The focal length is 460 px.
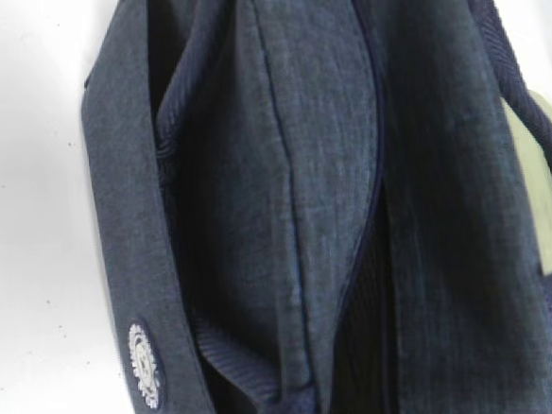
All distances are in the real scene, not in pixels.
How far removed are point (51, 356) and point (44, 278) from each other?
0.048 m

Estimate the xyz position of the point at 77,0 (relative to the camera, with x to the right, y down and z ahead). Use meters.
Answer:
(-0.136, -0.141, 0.317)

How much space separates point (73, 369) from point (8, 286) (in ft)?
0.211

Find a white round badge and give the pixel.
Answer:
(146, 366)

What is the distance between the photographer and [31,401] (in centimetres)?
28.6

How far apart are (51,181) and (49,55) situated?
0.086 metres

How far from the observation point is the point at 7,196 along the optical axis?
29.1 cm

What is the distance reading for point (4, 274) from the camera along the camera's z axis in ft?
0.937

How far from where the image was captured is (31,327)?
11.35 inches

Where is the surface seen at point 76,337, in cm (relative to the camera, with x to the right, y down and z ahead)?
(-12.6, 8.3, 29.7)

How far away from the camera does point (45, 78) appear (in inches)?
12.07

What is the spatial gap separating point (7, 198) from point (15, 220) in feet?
0.050

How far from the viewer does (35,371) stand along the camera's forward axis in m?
0.288

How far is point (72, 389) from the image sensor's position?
29.3cm

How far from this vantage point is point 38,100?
0.303 m
